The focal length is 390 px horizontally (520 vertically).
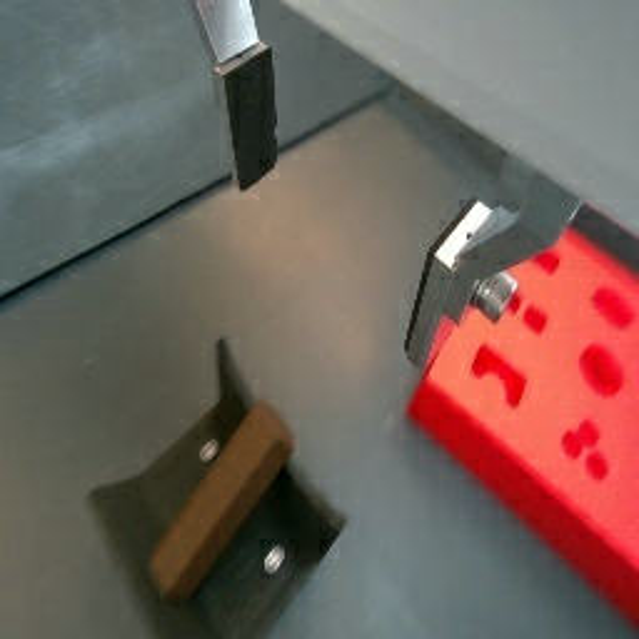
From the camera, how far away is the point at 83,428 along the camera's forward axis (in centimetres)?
29.3

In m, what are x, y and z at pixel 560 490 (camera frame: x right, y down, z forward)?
(0.180, 0.093, 0.280)

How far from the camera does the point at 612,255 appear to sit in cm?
44.6

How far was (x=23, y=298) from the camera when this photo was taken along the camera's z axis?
1.084 ft

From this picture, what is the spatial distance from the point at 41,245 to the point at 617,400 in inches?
19.78

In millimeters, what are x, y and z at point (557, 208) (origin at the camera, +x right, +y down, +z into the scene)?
(54, -18, 85)

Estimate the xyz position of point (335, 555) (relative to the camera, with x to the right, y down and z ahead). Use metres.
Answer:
(0.017, 0.130, 0.284)

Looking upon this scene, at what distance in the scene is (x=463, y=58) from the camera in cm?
7.6

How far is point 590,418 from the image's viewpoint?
312 millimetres

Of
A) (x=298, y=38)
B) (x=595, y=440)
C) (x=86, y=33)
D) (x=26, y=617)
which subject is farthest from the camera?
(x=298, y=38)

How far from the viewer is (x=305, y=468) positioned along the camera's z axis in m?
0.31

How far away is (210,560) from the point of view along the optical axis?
237 millimetres

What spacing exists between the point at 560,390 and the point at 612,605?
0.413 feet

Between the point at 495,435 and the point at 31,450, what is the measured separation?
0.34 m

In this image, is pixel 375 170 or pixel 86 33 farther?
pixel 375 170

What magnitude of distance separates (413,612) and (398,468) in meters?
0.08

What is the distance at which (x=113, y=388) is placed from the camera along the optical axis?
0.31 m

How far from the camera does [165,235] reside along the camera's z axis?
0.39m

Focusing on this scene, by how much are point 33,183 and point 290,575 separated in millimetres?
319

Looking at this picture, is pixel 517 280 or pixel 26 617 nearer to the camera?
pixel 26 617

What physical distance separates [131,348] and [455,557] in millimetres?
290

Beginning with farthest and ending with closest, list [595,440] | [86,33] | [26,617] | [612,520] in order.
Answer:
[86,33]
[595,440]
[612,520]
[26,617]

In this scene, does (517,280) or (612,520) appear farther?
(517,280)
